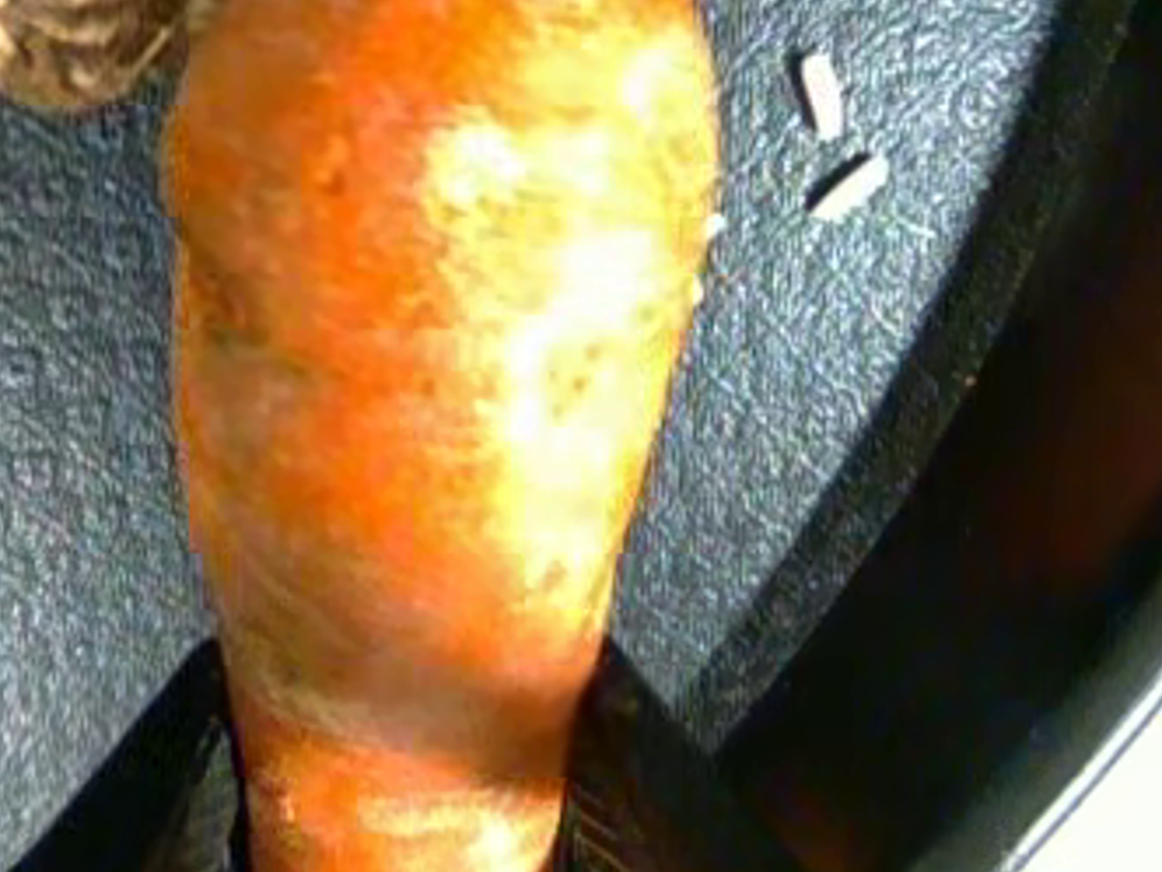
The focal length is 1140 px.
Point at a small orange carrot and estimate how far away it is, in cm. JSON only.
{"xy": [432, 358], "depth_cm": 6.2}
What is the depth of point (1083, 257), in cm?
9.2
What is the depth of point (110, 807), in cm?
6.5
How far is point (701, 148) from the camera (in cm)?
6.6
